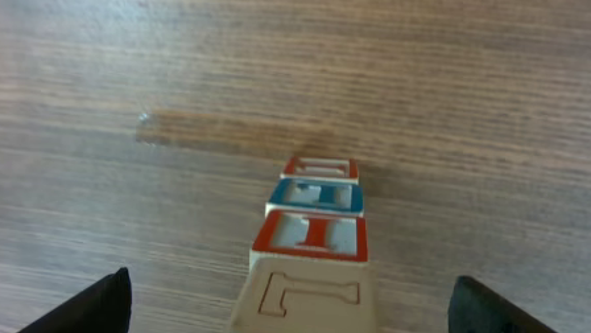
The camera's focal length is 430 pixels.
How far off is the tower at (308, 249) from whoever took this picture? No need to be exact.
11 centimetres.
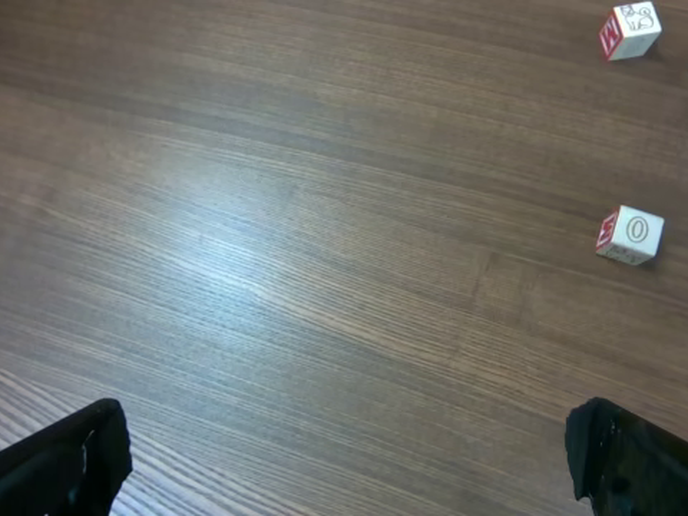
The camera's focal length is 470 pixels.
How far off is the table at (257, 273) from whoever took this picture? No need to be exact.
37 centimetres.
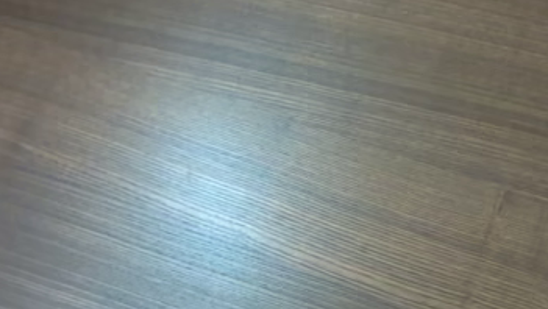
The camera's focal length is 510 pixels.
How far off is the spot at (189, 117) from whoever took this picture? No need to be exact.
42 centimetres.
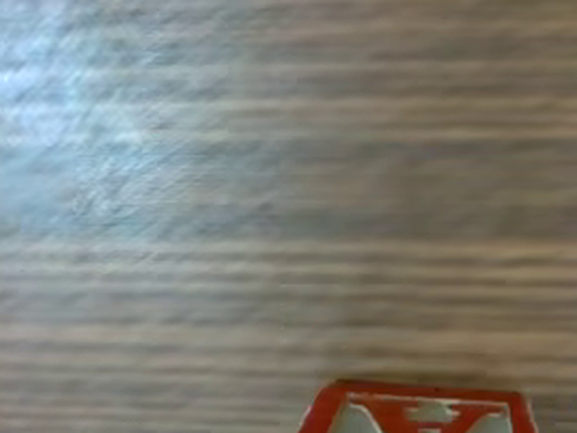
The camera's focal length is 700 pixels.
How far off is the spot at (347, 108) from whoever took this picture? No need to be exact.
9 centimetres.
